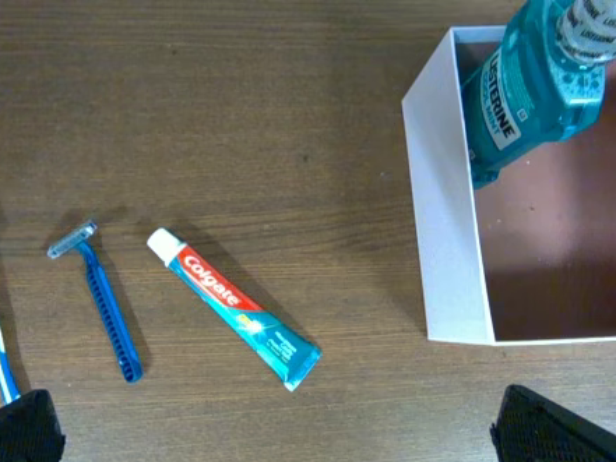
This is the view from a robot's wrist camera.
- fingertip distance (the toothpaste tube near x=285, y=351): 22.2cm
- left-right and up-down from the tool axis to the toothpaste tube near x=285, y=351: right 0.3cm, down 12.8cm
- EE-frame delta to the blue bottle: right 13.2cm, up 4.4cm, forward 17.8cm
